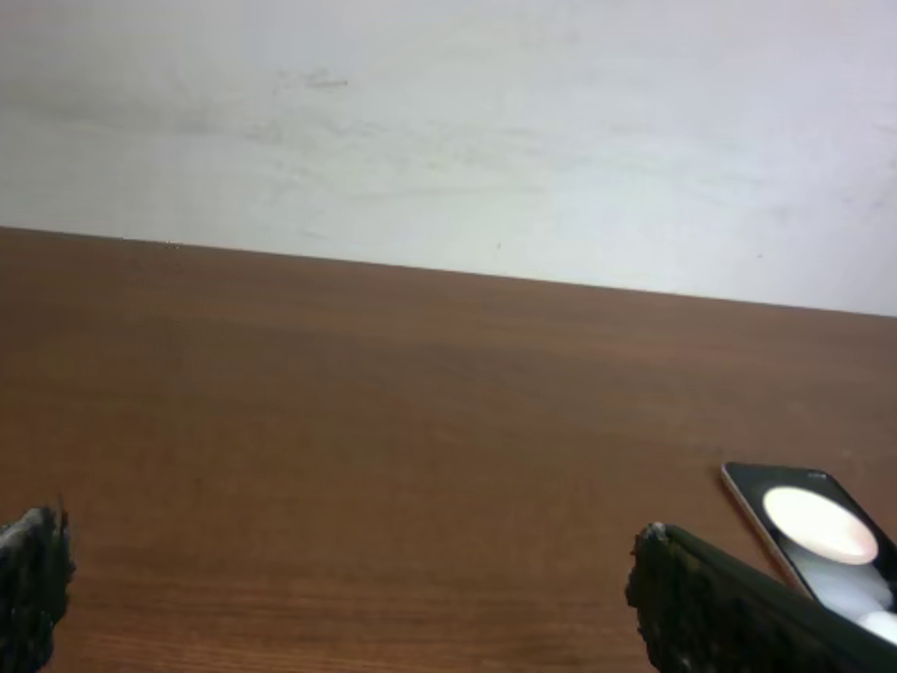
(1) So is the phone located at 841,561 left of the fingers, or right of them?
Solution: right
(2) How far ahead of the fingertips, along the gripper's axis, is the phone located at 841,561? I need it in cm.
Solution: 16.7 cm
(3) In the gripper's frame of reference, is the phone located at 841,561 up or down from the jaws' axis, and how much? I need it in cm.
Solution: down 17.8 cm
